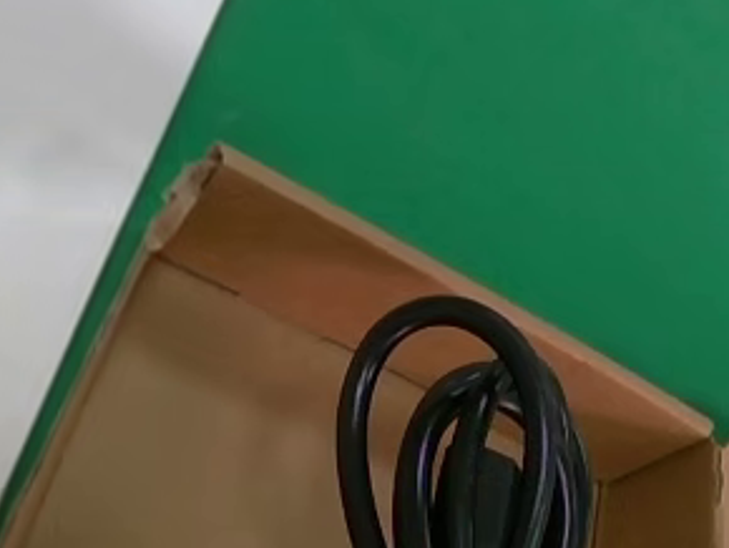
- pixel <49, 514> depth (from camera): 24.0 centimeters.
- direct distance pixel <627, 61>–pixel <49, 514>: 33.0 centimeters.
- sensor-to-pixel <544, 167> distance: 39.4 centimeters.
- pixel <516, 84> distance from viewpoint: 40.7 centimeters.
- pixel <209, 54> depth: 33.1 centimeters.
- closer: pixel <627, 61> or pixel <212, 312>: Pixel <212, 312>.
- camera depth of pixel <564, 119>: 41.4 centimeters.
